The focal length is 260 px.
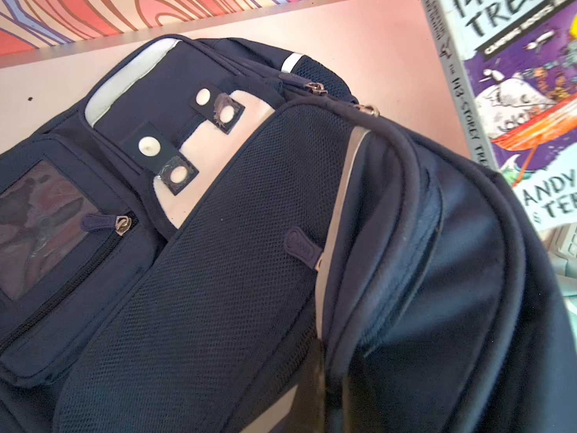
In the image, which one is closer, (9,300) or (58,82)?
(9,300)

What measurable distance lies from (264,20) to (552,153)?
37.7 centimetres

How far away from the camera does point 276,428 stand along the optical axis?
0.080 m

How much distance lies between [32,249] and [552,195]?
0.392 meters

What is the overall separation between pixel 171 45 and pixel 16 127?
7.70 inches

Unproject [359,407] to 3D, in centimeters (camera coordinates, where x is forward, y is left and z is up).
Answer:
(6.4, -1.8, -4.4)

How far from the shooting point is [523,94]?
0.171m

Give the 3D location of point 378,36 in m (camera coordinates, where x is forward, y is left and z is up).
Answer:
(0.364, -0.134, 0.248)

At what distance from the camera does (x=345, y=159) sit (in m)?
0.119

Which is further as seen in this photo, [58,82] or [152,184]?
[58,82]

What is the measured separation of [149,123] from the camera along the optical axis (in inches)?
9.29

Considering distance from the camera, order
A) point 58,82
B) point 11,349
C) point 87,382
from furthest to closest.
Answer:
point 58,82
point 11,349
point 87,382

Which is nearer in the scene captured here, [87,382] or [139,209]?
[87,382]

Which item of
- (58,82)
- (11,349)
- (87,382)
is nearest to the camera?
(87,382)

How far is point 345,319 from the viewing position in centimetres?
8.0

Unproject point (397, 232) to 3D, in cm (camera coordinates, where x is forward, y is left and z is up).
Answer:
(8.6, -3.8, -0.5)

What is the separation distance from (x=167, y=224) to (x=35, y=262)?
0.343ft

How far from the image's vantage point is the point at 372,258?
85 mm

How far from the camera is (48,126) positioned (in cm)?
27.2

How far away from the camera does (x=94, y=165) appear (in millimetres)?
236

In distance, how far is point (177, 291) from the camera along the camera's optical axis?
176 mm

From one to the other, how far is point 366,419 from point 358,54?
401 mm

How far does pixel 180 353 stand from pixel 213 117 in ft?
0.542
